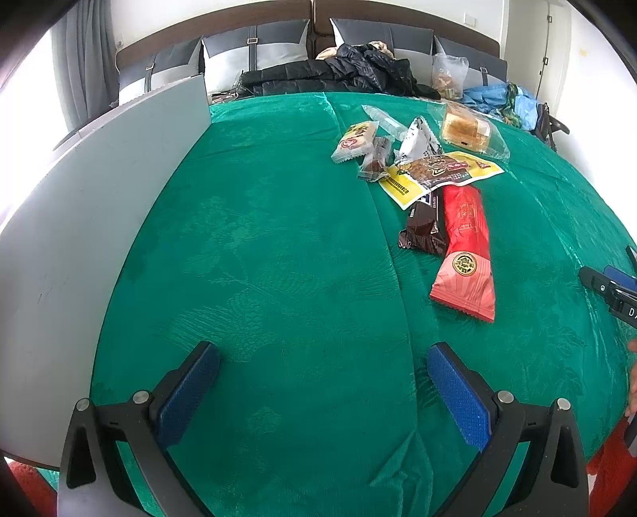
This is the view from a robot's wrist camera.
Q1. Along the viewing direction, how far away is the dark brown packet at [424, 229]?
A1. 14.7 cm

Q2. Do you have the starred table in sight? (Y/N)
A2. N

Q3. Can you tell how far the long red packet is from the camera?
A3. 12.0 cm

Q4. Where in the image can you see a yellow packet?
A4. [438, 173]

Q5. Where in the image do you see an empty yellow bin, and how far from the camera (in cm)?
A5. not in view

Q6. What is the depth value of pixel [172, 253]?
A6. 15.1 cm

